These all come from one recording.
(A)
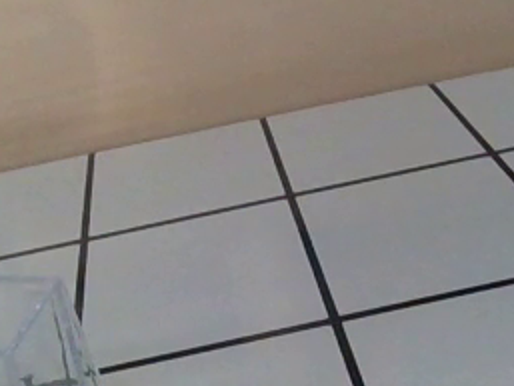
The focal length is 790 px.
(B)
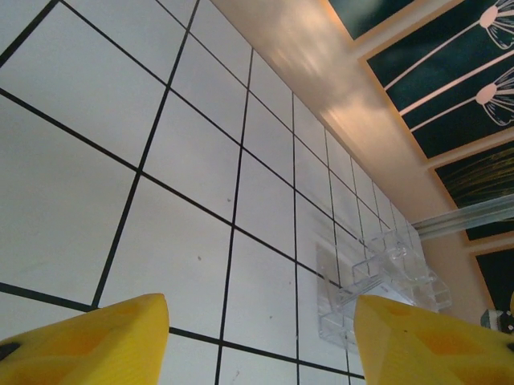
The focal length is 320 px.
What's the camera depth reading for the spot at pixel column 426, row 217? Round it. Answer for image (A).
34 cm
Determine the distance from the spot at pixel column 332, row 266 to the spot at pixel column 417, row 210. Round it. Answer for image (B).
55 cm
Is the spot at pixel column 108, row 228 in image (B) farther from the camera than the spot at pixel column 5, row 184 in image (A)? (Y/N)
N
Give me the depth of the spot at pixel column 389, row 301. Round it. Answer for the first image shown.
30 cm
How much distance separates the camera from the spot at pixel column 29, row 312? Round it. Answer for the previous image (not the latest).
32 cm
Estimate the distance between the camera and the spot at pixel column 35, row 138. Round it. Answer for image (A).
49 cm
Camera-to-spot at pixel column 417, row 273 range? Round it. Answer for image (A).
31 cm
